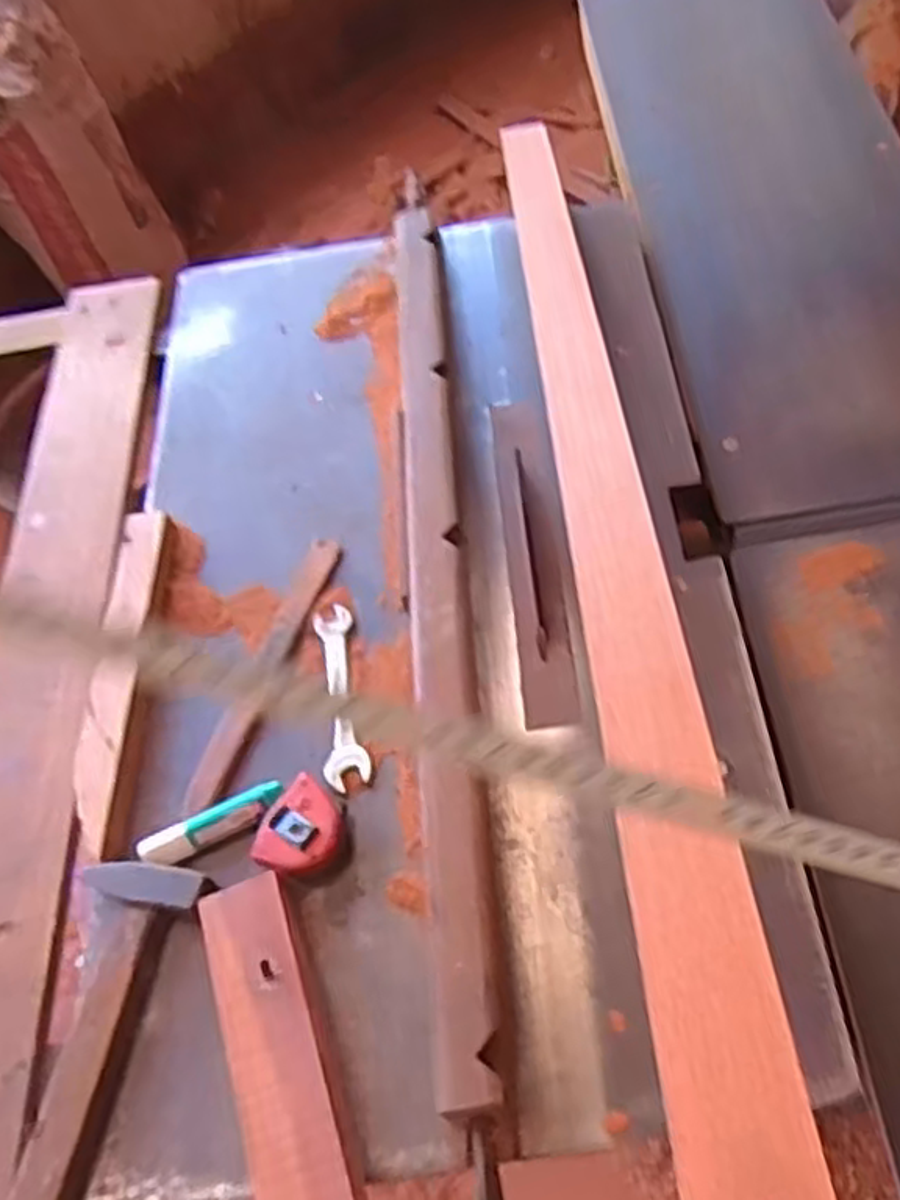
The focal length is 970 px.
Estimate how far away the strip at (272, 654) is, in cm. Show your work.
Edge pixels: (331, 540), (192, 814)
True size ≈ 25.1 cm
Size in the image = √((331 - 192)² + (814 - 540)²) = 307 px
Depth = focal length × true size / size in the image = 970 × 25.1 / 307 = 79.3 cm
